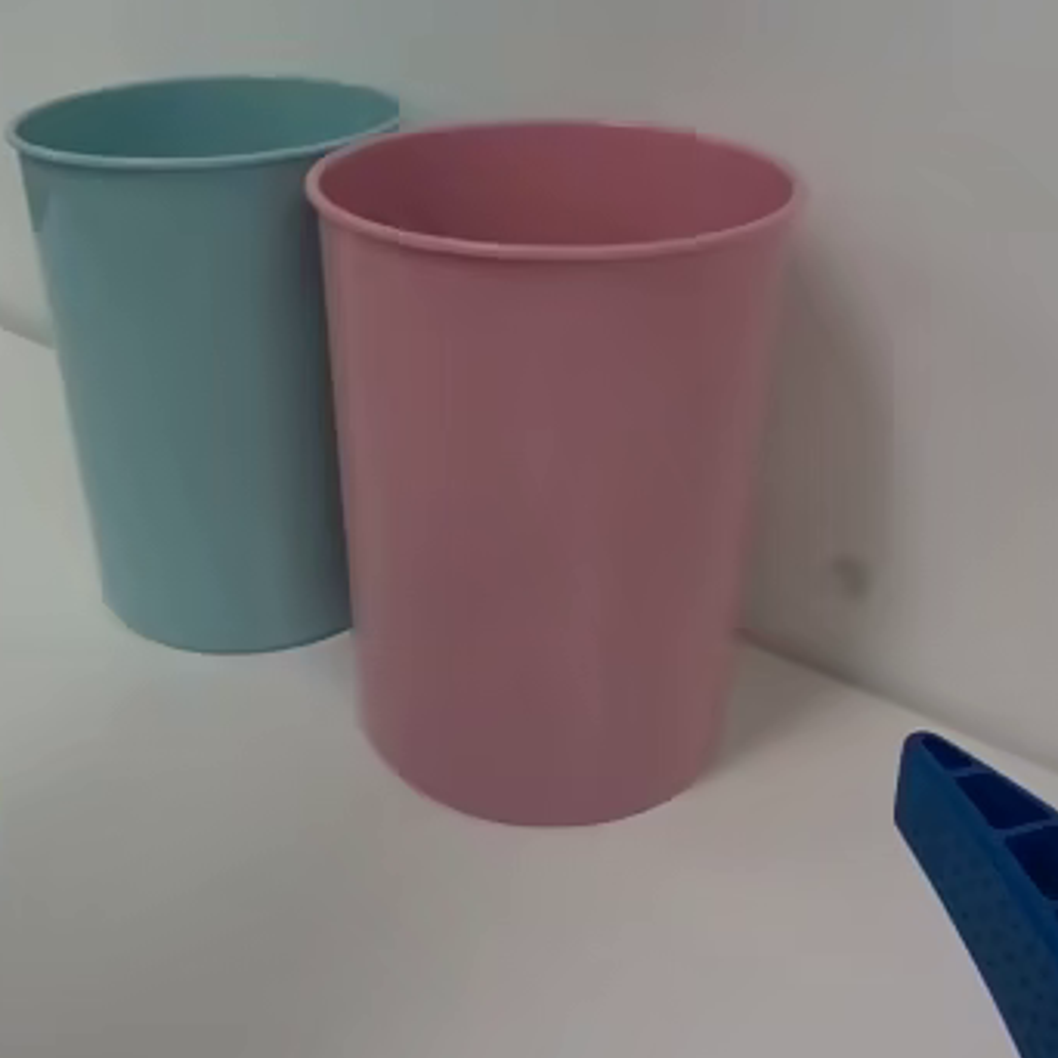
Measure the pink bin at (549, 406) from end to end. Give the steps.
True size ≈ 26.3 cm
Edges: (553, 122), (553, 821)
Size in pixels = 821 - 122 = 699 px
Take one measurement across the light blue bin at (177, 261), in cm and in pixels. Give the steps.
True size ≈ 26.0 cm
Edges: (204, 81), (204, 648)
Size in pixels = 648 - 81 = 567 px
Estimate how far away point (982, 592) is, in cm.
46.0
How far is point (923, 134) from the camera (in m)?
0.411
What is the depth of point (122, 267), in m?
0.454
